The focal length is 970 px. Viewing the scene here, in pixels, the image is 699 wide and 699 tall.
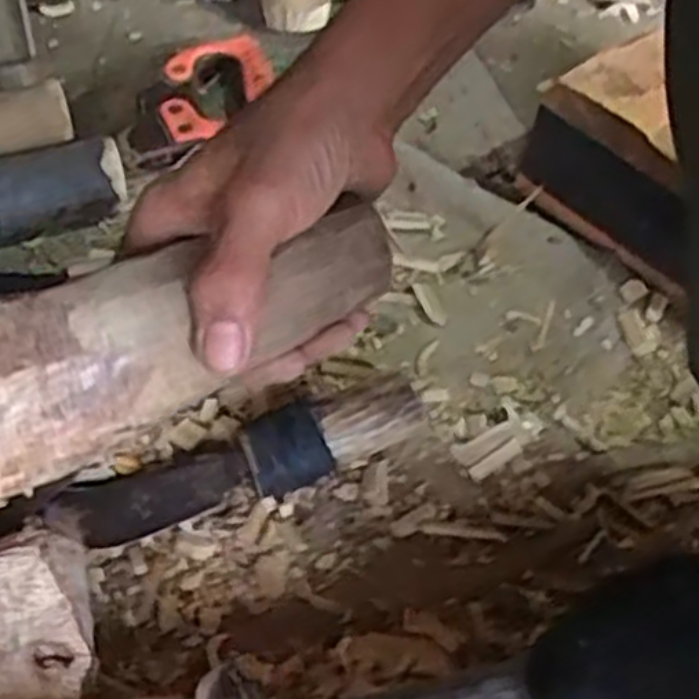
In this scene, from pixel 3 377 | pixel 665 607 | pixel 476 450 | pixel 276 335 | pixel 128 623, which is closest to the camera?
pixel 3 377

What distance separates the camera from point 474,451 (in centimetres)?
61.3

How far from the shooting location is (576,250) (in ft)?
2.37

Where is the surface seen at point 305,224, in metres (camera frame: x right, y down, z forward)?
(-0.017, -0.047, 0.370)

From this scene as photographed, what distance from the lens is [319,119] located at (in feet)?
1.19

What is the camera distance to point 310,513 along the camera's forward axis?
0.58 m

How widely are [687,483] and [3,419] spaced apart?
44.2 cm

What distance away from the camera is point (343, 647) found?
1.710 ft

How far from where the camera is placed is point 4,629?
0.46 meters

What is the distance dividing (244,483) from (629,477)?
0.24 meters

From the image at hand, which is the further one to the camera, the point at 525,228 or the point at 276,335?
the point at 525,228

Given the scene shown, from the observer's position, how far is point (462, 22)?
0.40m

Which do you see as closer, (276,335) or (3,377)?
(3,377)

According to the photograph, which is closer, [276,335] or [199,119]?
[276,335]

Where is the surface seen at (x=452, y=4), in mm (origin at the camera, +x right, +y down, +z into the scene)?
(40, -134, 392)

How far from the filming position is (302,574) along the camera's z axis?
21.77 inches

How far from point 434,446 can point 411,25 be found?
0.30 metres

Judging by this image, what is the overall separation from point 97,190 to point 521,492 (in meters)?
0.36

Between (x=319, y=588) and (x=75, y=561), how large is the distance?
14.0cm

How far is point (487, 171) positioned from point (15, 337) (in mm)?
534

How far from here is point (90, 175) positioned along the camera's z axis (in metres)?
0.69

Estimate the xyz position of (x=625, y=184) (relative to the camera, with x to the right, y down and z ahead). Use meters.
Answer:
(0.234, -0.141, 0.867)

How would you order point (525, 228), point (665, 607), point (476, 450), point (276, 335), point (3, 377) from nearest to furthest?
point (3, 377)
point (276, 335)
point (665, 607)
point (476, 450)
point (525, 228)
